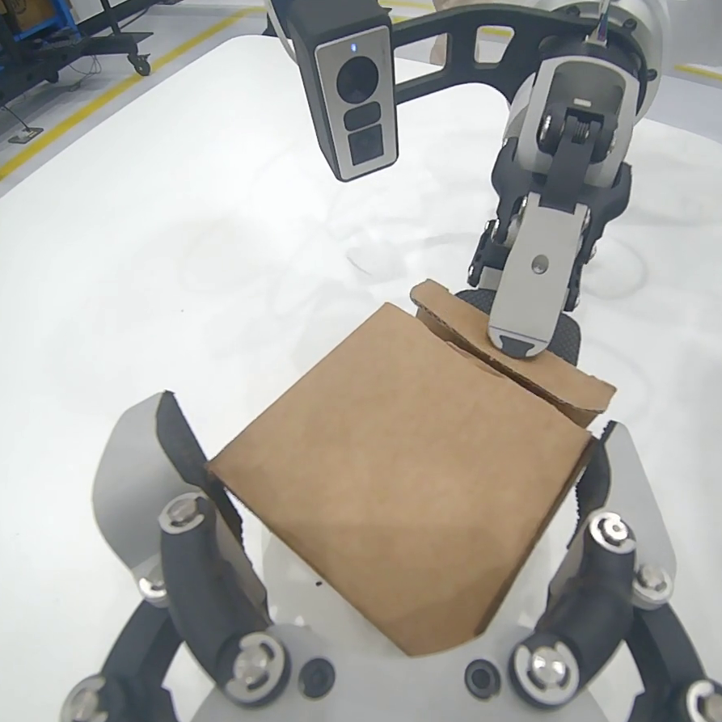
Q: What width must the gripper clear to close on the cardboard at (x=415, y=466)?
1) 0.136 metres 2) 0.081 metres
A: 2)
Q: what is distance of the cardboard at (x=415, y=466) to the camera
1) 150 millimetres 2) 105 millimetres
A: 2)
